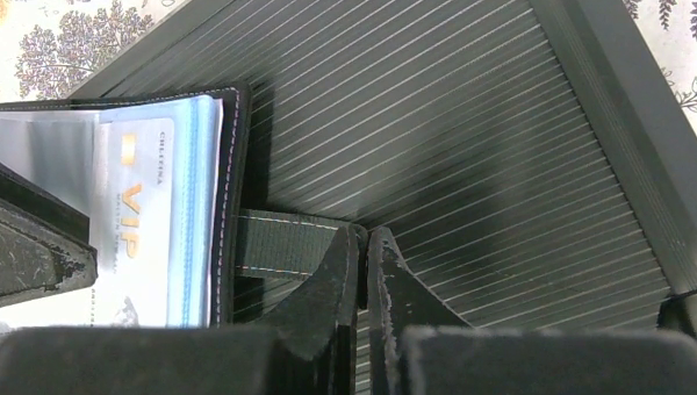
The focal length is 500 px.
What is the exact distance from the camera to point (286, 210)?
0.17m

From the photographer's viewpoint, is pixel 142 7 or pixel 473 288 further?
pixel 142 7

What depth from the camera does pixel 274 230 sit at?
165mm

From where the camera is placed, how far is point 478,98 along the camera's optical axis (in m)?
0.14

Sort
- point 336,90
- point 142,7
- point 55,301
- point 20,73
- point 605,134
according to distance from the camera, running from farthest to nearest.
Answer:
point 20,73 > point 142,7 > point 55,301 > point 336,90 > point 605,134

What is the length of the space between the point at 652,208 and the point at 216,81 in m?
0.15

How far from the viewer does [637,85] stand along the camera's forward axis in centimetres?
12.2

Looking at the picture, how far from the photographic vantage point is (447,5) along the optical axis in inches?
5.67

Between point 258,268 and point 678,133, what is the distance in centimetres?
12.7

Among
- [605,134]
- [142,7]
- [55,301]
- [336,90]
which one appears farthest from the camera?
[142,7]

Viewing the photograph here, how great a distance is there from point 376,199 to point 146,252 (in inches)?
3.18

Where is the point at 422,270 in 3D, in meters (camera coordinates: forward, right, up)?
(0.150, 0.022, -0.022)

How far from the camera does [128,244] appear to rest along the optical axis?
0.584 feet

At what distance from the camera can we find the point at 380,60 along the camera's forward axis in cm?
15.5

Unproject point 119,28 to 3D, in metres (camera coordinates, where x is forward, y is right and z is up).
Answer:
(0.346, -0.158, 0.117)

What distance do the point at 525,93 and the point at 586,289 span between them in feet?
0.18

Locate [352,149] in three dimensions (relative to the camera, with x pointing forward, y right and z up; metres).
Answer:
(0.160, 0.001, 0.015)

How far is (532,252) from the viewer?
0.444 ft

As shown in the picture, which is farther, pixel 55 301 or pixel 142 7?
pixel 142 7

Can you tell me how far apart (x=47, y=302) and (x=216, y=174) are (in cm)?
9.6

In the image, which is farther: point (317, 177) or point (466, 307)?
point (317, 177)

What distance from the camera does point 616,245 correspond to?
4.95 inches

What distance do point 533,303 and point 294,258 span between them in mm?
74
